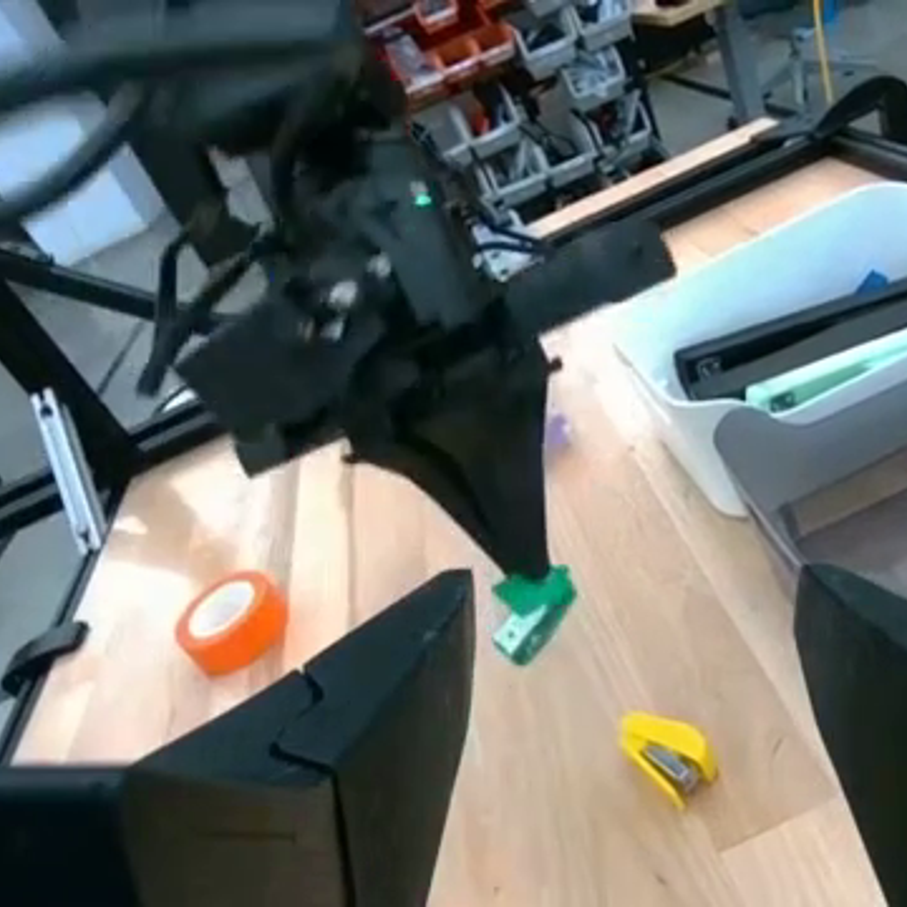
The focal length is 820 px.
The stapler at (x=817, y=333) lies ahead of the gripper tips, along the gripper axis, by 35 cm.
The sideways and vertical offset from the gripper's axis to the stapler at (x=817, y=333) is 13 cm right and 4 cm down.
